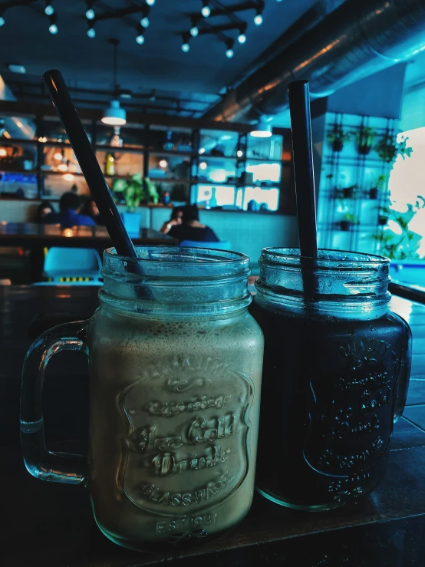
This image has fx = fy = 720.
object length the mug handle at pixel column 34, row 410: 7 cm
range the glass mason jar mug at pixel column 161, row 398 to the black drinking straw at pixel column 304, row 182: 12 cm
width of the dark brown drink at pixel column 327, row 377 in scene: 7 cm
